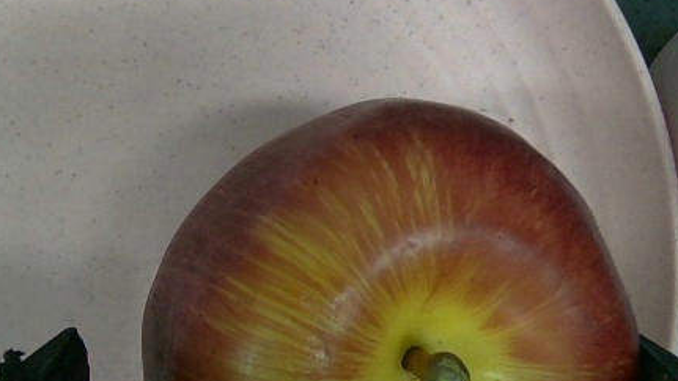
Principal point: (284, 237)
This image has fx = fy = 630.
### what's the x/y/z offset of the apple from the fingertips in cm? camera axes: x forward, y right, z up
(-2.1, 0.4, 0.6)

